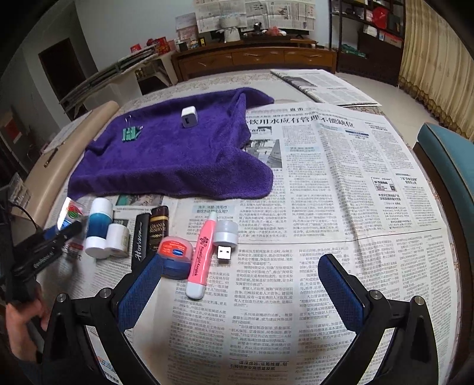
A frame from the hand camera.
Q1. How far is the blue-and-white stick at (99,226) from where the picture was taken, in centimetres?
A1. About 17.2cm.

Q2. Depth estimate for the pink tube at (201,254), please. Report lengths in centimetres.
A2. About 15.9cm.

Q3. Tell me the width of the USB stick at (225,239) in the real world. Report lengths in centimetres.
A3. About 2.2cm.

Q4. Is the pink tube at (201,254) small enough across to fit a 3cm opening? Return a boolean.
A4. True

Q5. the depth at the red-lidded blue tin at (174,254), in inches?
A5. About 5.9in.

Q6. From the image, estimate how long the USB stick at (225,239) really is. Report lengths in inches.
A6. About 1.4in.

